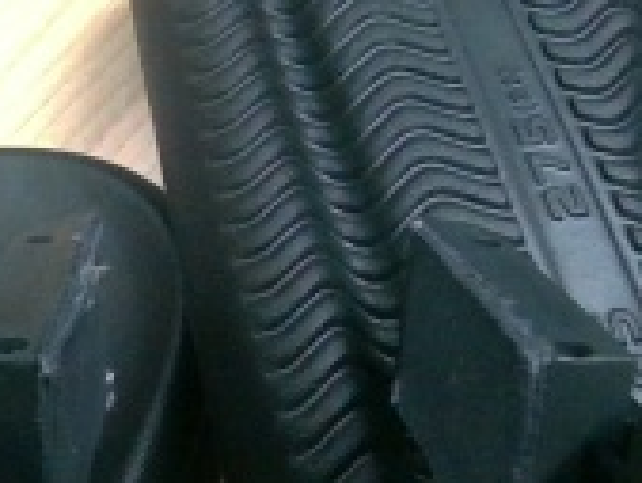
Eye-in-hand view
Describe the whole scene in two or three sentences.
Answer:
A dark sole-like surface covered in wavy ridges fills most of the view, with a smooth band carrying raised digits. Two dark, blocky gripper fingers with scuffed edges reach in from the bottom, and a smooth, rounded dark object sits on the left. A light wood-grain surface shows in the upper left corner.
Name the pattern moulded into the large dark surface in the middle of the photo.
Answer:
Wavy ridges
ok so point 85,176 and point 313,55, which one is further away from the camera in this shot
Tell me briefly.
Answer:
Point 85,176.
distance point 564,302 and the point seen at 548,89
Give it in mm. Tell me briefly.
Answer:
Roughly 50 mm in a straight line.
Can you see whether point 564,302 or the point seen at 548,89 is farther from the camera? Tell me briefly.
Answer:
The point seen at 548,89 is further away.
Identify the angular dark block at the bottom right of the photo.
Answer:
It is one of the gripper's fingers.
